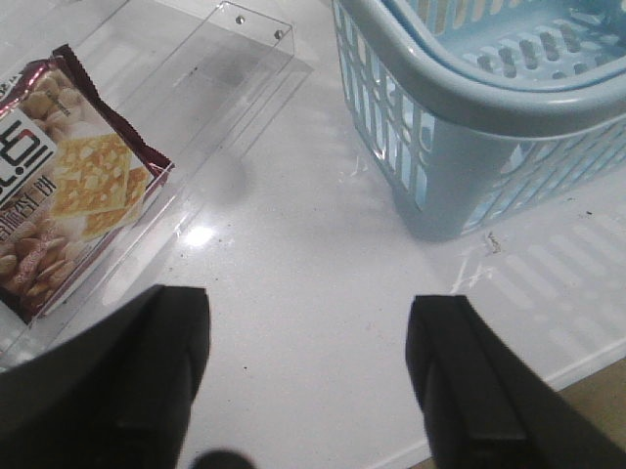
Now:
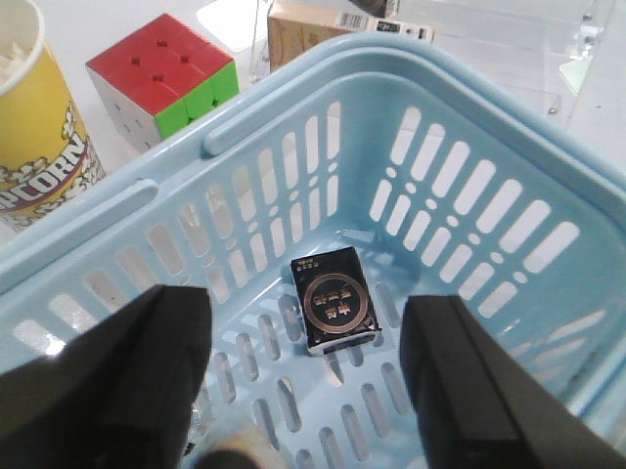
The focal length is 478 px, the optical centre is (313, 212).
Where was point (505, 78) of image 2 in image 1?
out of view
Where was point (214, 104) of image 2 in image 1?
out of view
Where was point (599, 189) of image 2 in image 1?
out of view
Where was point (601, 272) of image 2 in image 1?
out of view
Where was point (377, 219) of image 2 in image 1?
out of view
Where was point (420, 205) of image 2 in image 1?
out of view
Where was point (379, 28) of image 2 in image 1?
out of view
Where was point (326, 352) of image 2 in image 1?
hidden
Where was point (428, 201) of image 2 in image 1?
out of view
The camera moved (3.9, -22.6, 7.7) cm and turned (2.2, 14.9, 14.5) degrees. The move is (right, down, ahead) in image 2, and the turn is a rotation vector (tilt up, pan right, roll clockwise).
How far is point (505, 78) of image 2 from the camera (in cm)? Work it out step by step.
In image 1: out of view, so can't triangulate
Depth by eye ≈ 54.3 cm
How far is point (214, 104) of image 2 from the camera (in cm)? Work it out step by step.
In image 1: out of view, so can't triangulate
Depth by eye ≈ 43.1 cm
